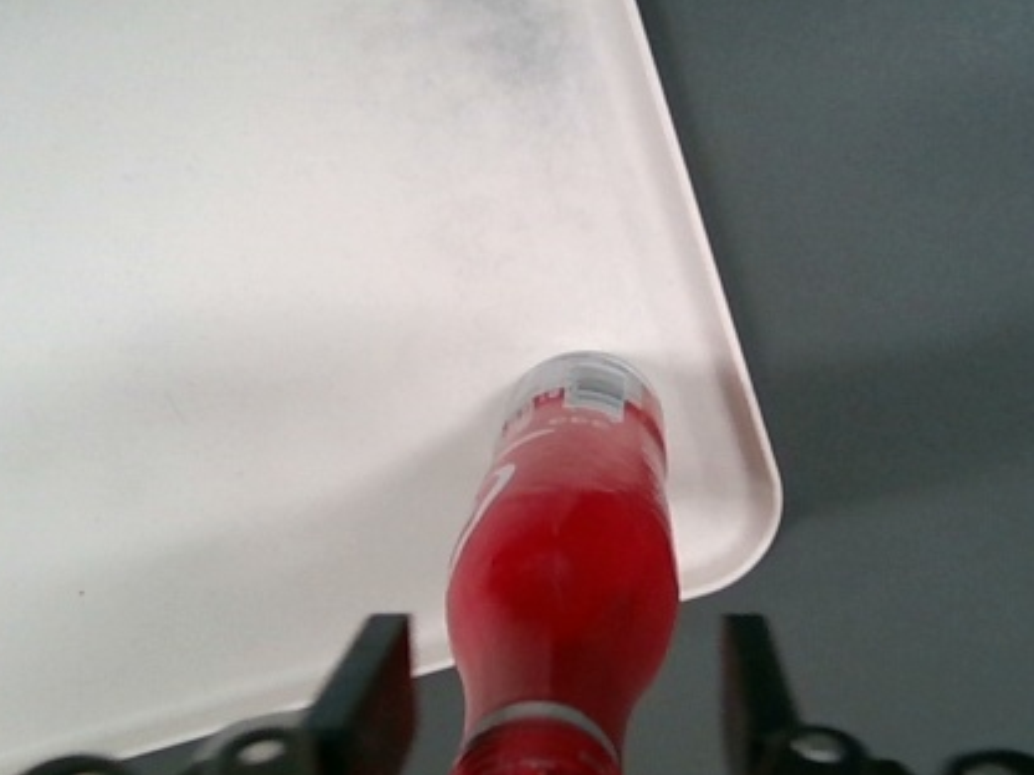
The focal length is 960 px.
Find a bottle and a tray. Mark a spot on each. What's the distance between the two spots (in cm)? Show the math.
Bottle: at (565, 575), depth ≈ 18.9 cm
Tray: at (229, 152), depth ≈ 28.6 cm
Gap across the image ≈ 14.7 cm
Depth gap = 28.6 - 18.9 = 9.7 cm
Distance = √(gap across the image² + depth gap²) = √(14.7² + 9.7²) = 17.6 cm
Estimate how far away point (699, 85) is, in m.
0.283
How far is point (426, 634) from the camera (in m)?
0.319
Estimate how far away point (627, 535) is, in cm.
20.1
